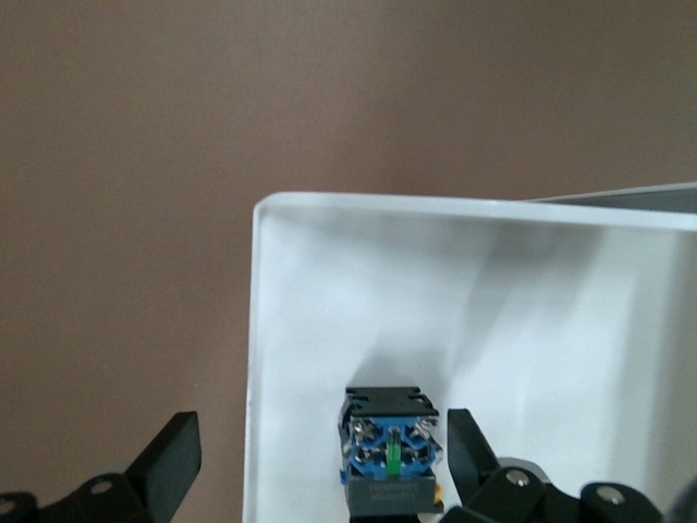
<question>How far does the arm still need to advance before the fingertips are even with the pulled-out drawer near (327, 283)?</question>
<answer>Estimated 8 millimetres.</answer>
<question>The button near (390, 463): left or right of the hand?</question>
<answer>Right for the button near (390, 463).</answer>
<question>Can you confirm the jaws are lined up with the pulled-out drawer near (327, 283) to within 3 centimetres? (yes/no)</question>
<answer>no</answer>
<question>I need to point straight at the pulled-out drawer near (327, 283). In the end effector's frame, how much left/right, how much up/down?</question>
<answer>You'd move 2 millimetres to the right and 51 millimetres up.</answer>
